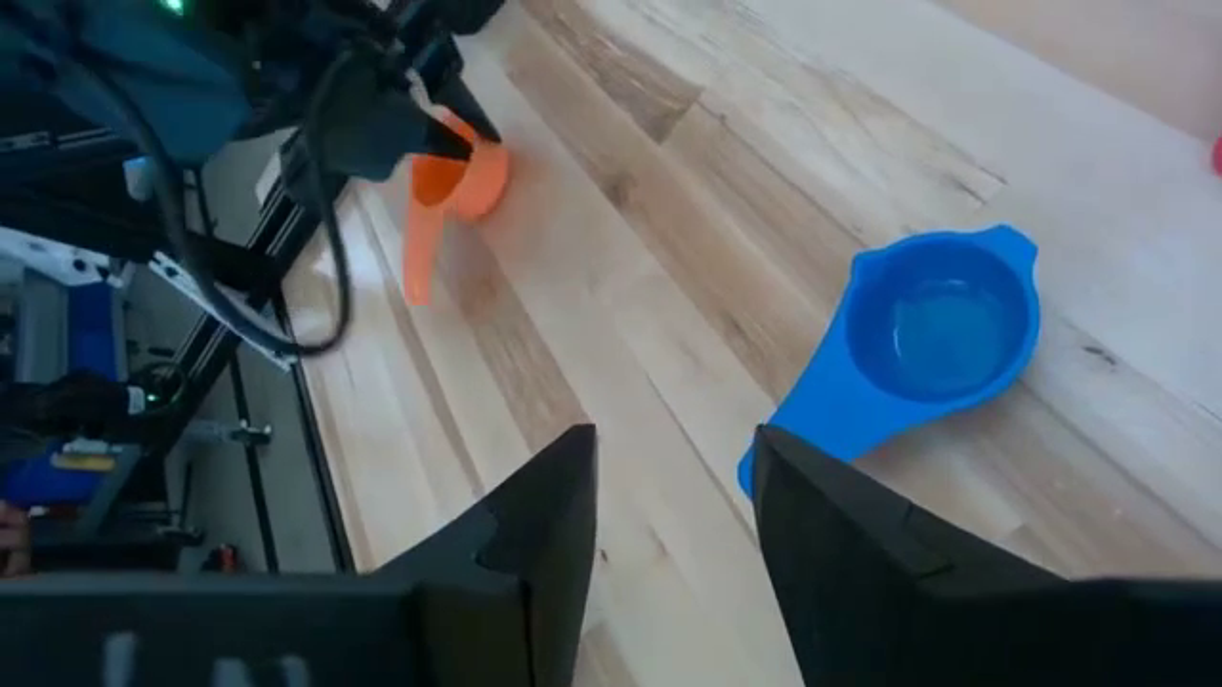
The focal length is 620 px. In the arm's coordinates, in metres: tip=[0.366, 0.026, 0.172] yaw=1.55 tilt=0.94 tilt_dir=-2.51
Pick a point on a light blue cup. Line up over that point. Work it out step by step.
Light blue cup: pixel (927, 346)
Where the gripper would land: (938, 516)
Error right in the image ≈ 0.008 m
Error up in the image ≈ 0.065 m
Image right, in the arm's axes = (cos(yaw), sin(yaw)) = (cos(1.55), sin(1.55)) = (0.021, 1.000)
Image up, in the arm's axes = (-sin(yaw), cos(yaw)) = (-1.000, 0.021)
Move = error right × image right + error up × image up = 0.008 × (0.021, 1.000) + 0.065 × (-1.000, 0.021) = (-0.065, 0.009) m
New position = tip + move = (0.366, 0.026) + (-0.065, 0.009) = (0.301, 0.035) m
Distance to move = √((-0.065)² + 0.009²) = 0.066 m
Lined up already (within 0.02 m)? 0.066 ≥ 0.02, so no
